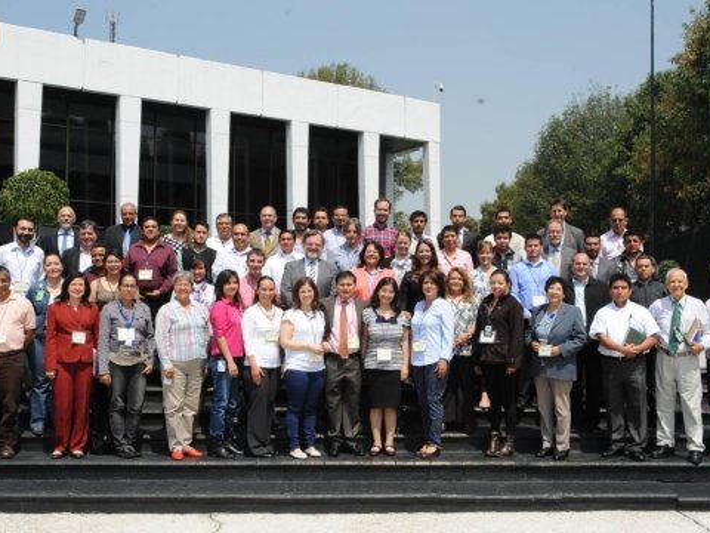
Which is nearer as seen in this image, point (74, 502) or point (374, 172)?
point (74, 502)

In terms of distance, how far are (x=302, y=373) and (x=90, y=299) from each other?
6.46 ft

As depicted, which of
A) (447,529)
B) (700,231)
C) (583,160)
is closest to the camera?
(447,529)

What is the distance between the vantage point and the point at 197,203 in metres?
30.1

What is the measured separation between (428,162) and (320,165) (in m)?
4.38

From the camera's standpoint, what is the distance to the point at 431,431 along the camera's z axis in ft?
25.0

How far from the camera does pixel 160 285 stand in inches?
334

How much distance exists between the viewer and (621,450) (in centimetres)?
768

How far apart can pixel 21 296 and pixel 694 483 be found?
5924mm

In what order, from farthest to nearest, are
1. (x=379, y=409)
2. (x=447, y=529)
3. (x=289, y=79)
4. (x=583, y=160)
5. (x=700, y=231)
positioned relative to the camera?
(x=583, y=160) > (x=289, y=79) > (x=700, y=231) > (x=379, y=409) > (x=447, y=529)

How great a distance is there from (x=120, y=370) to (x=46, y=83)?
20713 millimetres

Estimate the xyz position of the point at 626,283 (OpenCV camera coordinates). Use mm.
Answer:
(2355, 147, 7645)

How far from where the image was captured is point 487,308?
7744 mm

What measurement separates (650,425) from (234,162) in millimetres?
24242

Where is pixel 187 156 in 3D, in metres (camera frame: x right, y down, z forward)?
(-5.70, -3.74, 29.82)

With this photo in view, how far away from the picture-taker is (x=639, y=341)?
24.9 feet

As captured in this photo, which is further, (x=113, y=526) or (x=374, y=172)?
(x=374, y=172)

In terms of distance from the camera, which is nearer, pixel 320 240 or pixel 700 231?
pixel 320 240

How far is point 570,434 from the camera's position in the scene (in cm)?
800

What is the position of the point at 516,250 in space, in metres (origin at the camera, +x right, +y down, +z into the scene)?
(1.72, -0.17, 9.35)

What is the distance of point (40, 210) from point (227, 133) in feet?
31.2

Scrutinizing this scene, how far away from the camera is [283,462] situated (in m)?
7.32

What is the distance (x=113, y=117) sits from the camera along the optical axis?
28.1 m
